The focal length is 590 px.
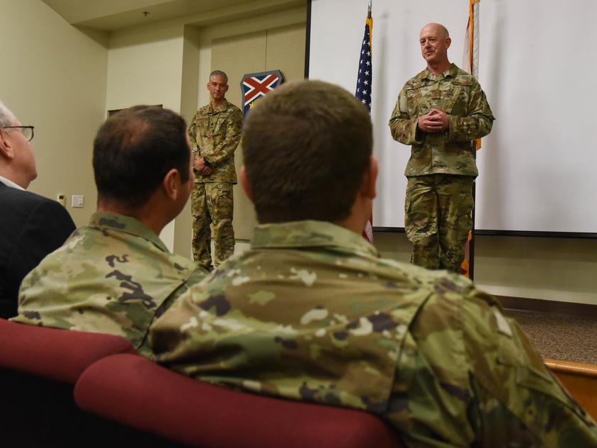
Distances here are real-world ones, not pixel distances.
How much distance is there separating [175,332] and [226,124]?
173 inches

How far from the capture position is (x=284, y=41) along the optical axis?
5318 mm

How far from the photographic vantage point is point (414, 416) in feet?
1.81

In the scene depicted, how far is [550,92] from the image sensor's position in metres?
3.63

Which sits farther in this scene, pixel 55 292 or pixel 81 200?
pixel 81 200

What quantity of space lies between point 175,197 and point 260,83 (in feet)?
14.2

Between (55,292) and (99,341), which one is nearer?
(99,341)

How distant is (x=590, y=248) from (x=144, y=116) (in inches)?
130

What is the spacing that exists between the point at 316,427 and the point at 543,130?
358cm

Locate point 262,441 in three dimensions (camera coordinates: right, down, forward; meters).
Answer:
(-0.03, 0.19, 0.51)

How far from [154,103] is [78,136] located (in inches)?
40.0

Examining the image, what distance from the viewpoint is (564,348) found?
103 inches

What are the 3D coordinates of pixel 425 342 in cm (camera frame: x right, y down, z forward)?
(12, 11, 57)

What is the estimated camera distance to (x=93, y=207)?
6.50 m

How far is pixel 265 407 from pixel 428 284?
0.20 m

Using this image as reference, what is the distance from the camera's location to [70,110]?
20.5 ft

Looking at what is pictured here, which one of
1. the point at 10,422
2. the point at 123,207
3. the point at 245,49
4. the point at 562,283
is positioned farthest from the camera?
the point at 245,49

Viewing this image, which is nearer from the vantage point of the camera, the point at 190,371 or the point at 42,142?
the point at 190,371

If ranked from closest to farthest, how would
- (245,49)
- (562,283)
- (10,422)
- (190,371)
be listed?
(190,371) → (10,422) → (562,283) → (245,49)

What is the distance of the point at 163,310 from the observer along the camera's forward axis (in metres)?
0.95

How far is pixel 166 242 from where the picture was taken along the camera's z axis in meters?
5.96

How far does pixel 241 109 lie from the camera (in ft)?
17.6

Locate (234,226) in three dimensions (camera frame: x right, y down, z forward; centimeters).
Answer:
(-59, 2, 557)
